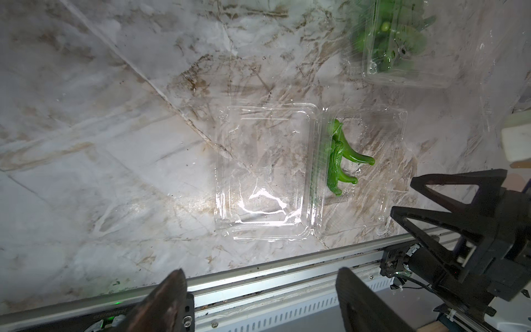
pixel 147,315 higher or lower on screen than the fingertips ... Lower.
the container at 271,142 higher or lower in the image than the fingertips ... Higher.
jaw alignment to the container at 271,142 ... Right: 13 millimetres and up: 4 millimetres.
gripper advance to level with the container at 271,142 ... 188 millimetres.
